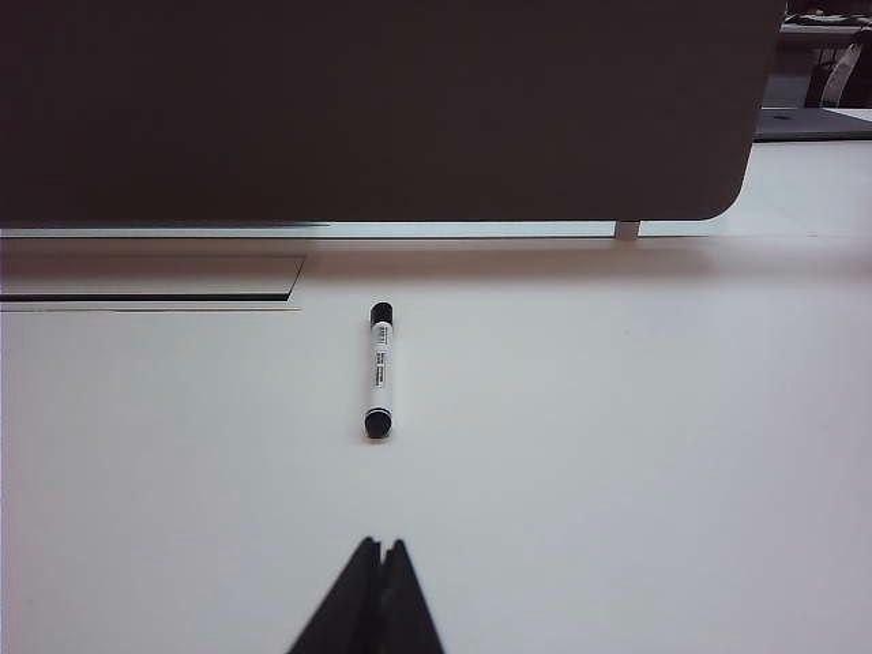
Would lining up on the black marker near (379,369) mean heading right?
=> no
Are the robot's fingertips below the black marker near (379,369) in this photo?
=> yes
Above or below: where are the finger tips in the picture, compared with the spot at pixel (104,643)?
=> above
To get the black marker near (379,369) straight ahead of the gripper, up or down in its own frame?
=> down
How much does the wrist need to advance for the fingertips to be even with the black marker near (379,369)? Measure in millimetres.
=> about 254 mm
